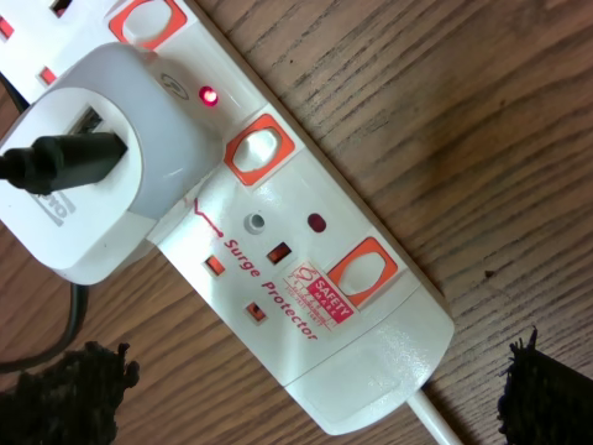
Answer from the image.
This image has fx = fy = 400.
less depth (the rounded white adapter at (x=158, y=124) vs the small red lamp at (x=209, y=95))	the rounded white adapter
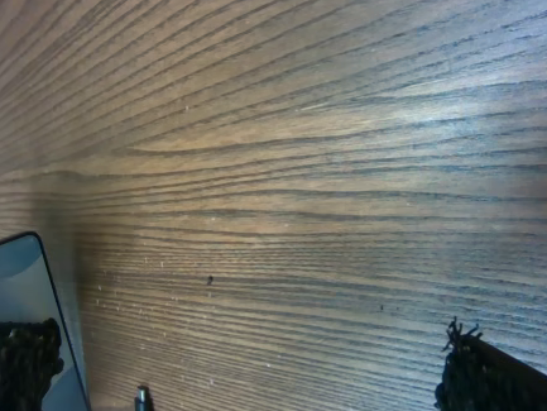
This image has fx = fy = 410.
less depth (the spot at pixel (x=9, y=161) vs the phone at (x=10, y=294))	the phone at (x=10, y=294)
